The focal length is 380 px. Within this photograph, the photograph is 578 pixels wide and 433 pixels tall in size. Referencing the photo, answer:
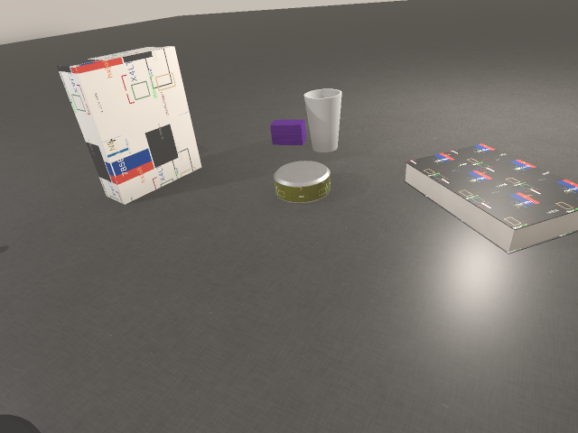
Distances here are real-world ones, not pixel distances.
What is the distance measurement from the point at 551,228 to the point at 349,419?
323 millimetres

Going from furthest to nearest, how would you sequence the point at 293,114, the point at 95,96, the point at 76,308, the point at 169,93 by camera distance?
1. the point at 293,114
2. the point at 169,93
3. the point at 95,96
4. the point at 76,308

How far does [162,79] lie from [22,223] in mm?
309

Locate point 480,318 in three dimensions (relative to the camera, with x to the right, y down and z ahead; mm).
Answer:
(176, 94, 352)

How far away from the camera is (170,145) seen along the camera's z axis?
64.6 centimetres

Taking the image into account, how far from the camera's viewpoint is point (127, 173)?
23.59 inches

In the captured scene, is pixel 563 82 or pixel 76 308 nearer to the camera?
pixel 76 308

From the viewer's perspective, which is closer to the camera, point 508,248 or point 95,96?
point 508,248

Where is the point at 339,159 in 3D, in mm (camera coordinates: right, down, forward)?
(90, -103, 689)

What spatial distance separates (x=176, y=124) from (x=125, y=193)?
142 mm

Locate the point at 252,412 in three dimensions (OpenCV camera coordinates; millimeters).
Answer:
(-28, 151, 294)

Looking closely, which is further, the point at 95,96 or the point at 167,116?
the point at 167,116

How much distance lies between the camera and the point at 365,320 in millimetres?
362

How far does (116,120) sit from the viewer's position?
1.844ft

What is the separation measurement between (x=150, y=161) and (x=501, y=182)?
520mm

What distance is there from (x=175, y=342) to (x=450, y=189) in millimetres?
374

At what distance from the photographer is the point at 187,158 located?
680 mm

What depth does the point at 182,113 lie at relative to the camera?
2.127 feet

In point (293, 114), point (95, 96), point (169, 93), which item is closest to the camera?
point (95, 96)

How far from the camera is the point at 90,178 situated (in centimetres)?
71.6

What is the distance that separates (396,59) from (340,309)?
51.23 inches

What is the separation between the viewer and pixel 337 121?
695 millimetres

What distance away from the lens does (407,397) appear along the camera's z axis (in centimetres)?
29.3
